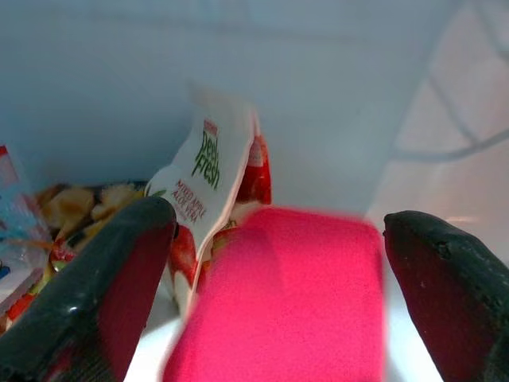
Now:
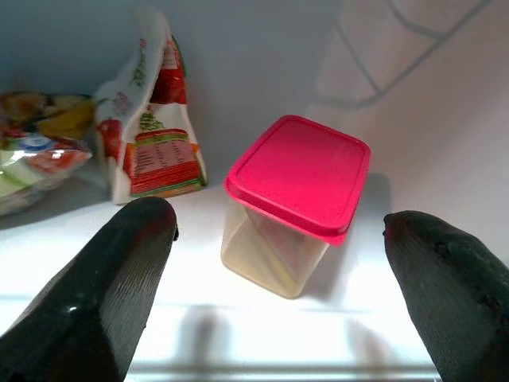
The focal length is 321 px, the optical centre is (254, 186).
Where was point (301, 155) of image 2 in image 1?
hidden
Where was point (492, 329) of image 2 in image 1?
on the gripper
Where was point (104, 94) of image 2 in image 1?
[160, 184]
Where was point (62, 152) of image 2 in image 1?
hidden
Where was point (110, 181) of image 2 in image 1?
[178, 297]
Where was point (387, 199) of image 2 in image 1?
hidden
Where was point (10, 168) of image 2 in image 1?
hidden
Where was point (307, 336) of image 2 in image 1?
out of view
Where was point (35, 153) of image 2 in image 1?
hidden
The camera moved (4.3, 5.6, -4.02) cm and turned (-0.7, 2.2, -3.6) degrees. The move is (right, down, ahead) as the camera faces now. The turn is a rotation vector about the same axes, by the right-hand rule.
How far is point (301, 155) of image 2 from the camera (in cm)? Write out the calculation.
Match in image 1: hidden, so can't triangulate
Estimated depth ~ 17.6 cm
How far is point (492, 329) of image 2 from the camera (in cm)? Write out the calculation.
Match in image 1: it moves with the camera, so can't triangulate
Estimated depth ~ 6.0 cm
